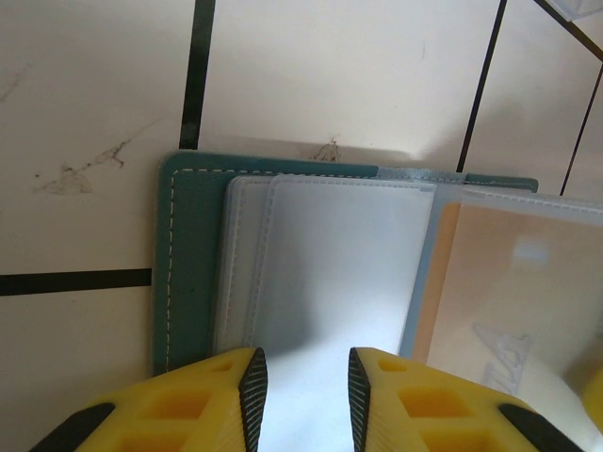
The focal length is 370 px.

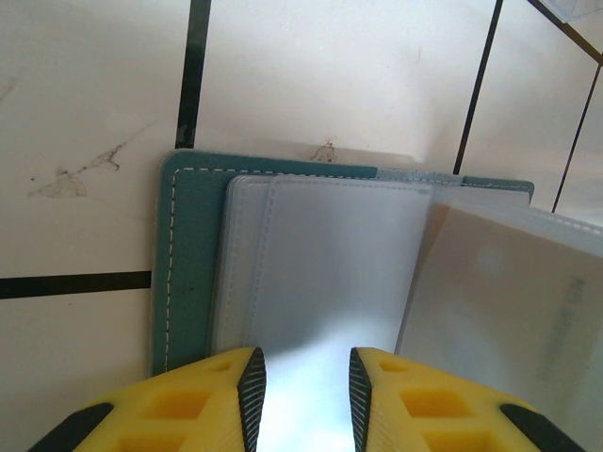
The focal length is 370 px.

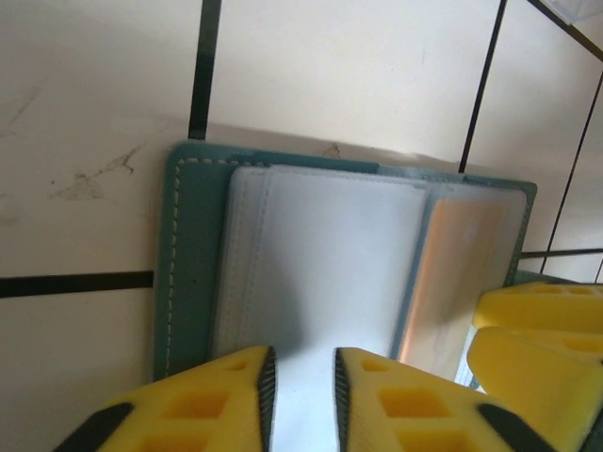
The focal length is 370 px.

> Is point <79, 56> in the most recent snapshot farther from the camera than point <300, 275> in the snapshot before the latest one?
Nope.
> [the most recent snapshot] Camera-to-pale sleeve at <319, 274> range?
Approx. 98 millimetres.
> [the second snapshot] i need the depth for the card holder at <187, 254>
Approx. 79 millimetres.
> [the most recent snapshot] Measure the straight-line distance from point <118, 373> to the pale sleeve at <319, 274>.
Approx. 53 millimetres.
